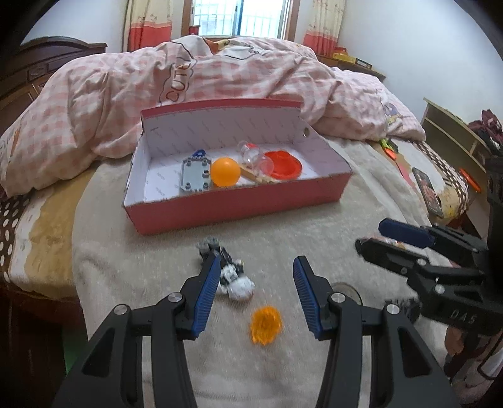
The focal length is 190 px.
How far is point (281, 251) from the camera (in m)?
0.20
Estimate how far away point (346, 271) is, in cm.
19.5
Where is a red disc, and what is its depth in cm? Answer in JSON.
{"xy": [287, 166], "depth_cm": 29.0}
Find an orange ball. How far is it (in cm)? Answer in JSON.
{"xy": [224, 170], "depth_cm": 23.4}
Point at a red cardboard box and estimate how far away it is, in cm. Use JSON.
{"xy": [175, 131], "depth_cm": 27.5}
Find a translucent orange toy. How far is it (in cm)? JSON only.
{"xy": [266, 323], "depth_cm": 14.2}
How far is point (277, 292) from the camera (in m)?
0.17
